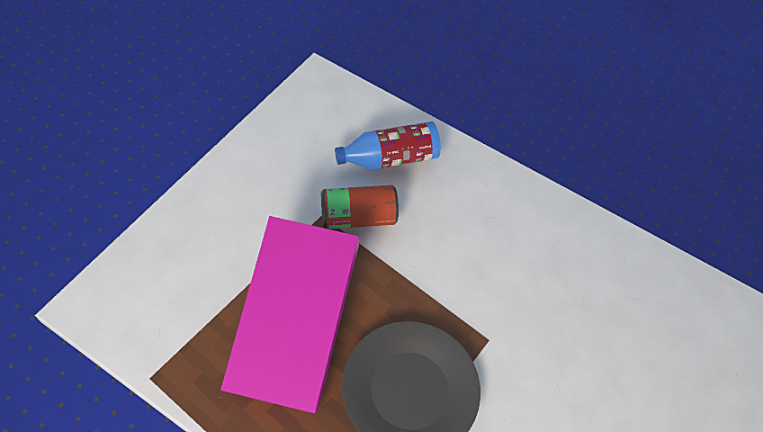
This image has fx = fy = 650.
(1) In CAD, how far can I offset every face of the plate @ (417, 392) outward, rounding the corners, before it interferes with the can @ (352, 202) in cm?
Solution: Around 17.0 cm
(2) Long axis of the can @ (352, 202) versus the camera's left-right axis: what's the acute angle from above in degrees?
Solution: Around 7 deg
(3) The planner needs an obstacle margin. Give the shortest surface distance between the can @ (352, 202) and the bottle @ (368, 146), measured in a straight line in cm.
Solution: Around 5.0 cm
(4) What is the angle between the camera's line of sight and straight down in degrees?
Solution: Around 33 deg
